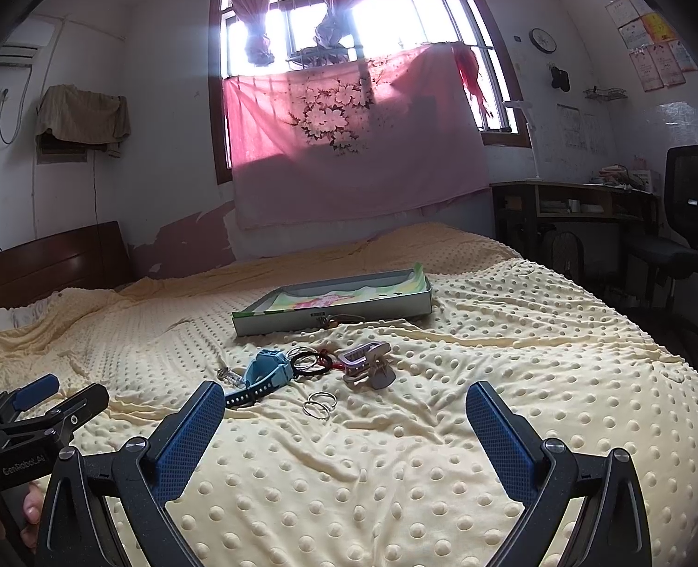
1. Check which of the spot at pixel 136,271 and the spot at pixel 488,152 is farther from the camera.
It's the spot at pixel 136,271.
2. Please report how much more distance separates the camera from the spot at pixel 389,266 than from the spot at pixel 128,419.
Close to 2.4 feet.
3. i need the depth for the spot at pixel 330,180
Roughly 4.5 feet from the viewpoint.
